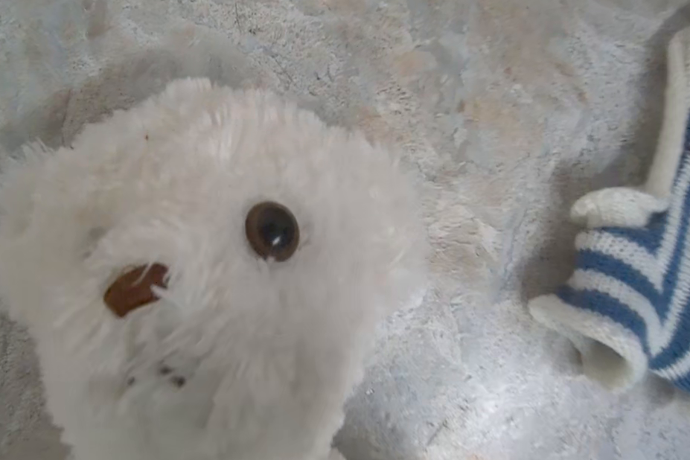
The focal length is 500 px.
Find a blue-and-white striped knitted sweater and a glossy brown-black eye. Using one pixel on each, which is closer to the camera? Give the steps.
Blue-and-white striped knitted sweater: at (668, 303), depth: about 19.5 cm
Glossy brown-black eye: at (270, 225), depth: about 12.9 cm
Depths: 12.9 < 19.5
Closer: glossy brown-black eye
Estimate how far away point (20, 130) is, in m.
0.212
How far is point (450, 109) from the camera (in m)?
0.221
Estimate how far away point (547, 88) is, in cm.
22.3
